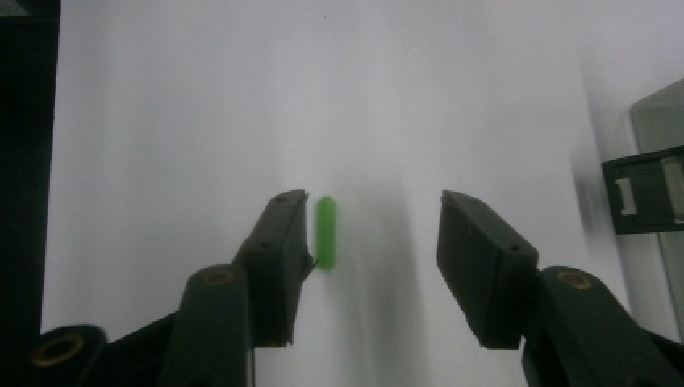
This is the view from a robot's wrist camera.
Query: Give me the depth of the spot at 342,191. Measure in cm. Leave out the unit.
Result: 13.1
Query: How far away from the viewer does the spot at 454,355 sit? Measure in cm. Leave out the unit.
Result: 12.3
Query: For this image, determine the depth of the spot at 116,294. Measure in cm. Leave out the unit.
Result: 12.3
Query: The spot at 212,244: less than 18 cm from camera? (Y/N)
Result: Y
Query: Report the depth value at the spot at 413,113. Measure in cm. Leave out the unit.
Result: 13.6
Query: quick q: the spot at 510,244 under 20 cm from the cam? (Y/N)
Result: Y
